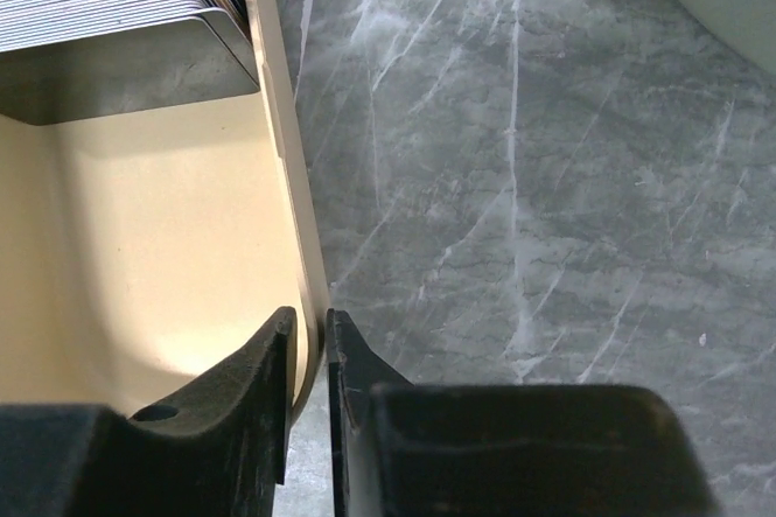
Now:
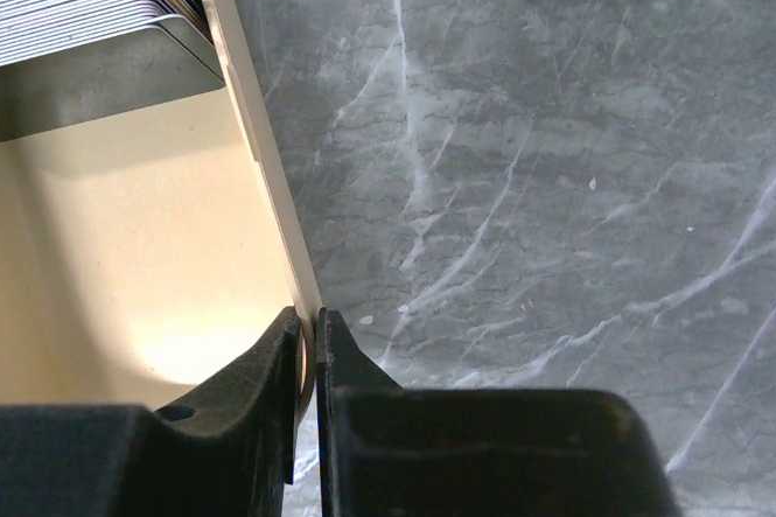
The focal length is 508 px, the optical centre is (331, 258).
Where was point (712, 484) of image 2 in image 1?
out of view
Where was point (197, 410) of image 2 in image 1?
on the gripper
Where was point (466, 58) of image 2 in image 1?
[577, 208]
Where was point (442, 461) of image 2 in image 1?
on the gripper
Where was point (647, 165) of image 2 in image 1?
[760, 325]
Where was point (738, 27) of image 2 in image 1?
out of view
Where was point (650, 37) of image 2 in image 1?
[767, 200]
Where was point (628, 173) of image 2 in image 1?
[740, 332]
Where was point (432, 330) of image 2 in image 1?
hidden
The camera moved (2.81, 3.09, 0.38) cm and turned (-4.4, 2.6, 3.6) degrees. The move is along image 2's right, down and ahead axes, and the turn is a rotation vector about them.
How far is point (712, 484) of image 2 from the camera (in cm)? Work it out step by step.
Same point in image 1: out of view, so can't triangulate
Depth ~ 17.5 cm
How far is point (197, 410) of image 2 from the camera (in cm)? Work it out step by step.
Same point in image 1: it moves with the camera, so can't triangulate
Depth ~ 7.9 cm
